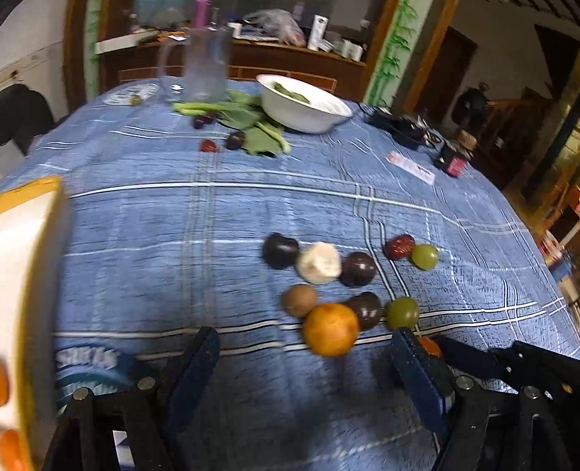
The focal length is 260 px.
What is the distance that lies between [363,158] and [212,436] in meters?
0.360

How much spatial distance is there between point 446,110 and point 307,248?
5045mm

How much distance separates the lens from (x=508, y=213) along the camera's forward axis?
333 mm

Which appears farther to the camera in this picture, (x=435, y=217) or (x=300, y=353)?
(x=435, y=217)

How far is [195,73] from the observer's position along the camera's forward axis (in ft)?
1.104

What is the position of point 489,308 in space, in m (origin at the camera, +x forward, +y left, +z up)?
(0.200, -0.208, -0.072)

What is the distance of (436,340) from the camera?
14.5 cm

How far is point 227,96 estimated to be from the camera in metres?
0.396

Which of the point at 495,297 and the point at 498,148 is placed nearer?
the point at 495,297

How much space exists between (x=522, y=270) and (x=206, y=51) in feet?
1.903

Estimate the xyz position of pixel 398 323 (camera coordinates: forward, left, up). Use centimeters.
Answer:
(16.1, -7.6, -6.1)

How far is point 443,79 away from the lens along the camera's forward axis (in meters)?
3.321

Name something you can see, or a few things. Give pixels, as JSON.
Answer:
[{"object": "yellow-rimmed white box", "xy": [22, 295]}]

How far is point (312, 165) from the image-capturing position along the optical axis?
294 millimetres

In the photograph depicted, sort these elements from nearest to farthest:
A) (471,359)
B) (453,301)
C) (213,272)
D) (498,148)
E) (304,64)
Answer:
(471,359) < (213,272) < (453,301) < (304,64) < (498,148)

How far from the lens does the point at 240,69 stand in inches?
34.28

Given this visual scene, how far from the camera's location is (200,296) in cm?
16.0

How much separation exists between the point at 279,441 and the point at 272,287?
0.336ft
